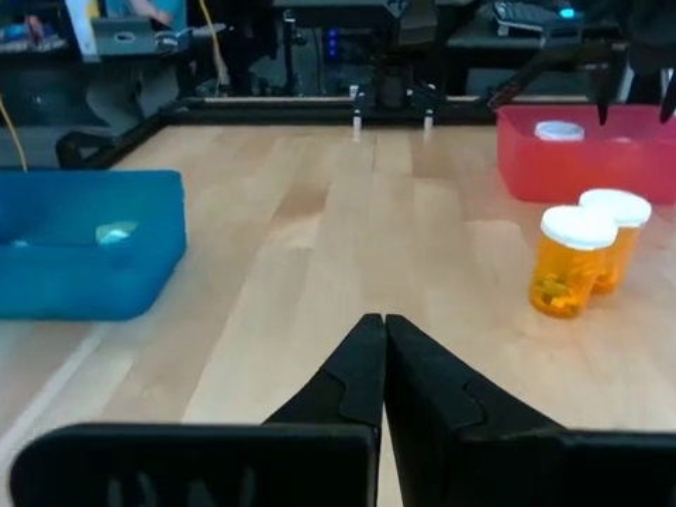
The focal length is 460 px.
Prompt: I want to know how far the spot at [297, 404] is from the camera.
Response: 6.4 cm

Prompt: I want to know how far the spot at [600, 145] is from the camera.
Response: 43.1 cm

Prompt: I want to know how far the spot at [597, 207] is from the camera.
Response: 31.6 cm

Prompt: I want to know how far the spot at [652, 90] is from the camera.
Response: 65.3 cm

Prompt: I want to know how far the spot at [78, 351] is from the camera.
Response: 29.9 cm

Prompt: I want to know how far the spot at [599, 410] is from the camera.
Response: 24.9 cm

